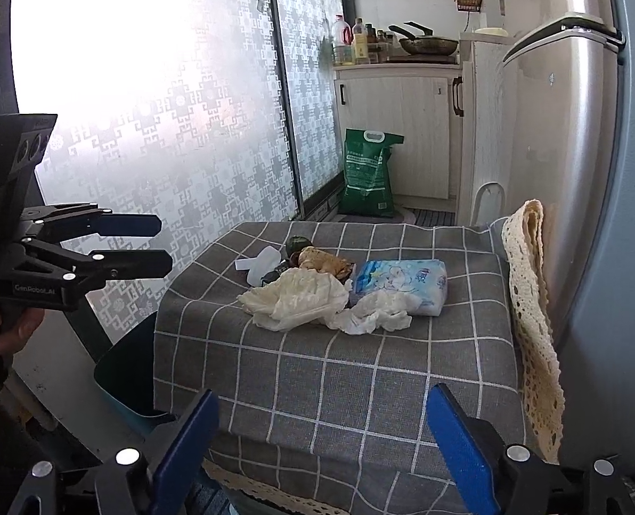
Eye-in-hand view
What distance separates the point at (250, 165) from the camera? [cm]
approximately 97.0 cm
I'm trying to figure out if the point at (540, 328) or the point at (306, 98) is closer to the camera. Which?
the point at (540, 328)
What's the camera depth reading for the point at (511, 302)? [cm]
approximately 23.3 cm
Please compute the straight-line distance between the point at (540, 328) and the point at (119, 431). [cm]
approximately 73.3 cm
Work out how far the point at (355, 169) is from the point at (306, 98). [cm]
approximately 40.4 cm
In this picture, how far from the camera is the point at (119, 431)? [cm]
approximately 51.7 cm
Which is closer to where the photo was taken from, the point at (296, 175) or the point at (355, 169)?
the point at (296, 175)
